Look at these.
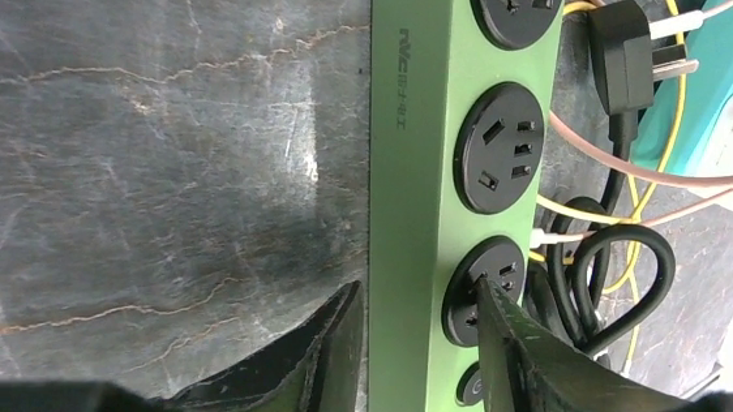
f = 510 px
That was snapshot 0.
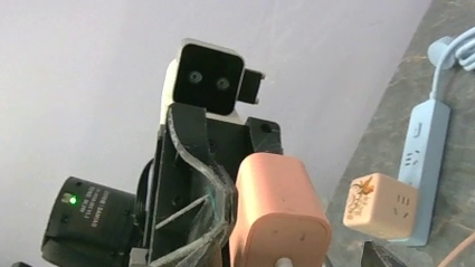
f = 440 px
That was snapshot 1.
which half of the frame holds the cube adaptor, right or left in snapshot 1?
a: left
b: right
b
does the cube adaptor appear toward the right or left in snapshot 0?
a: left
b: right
b
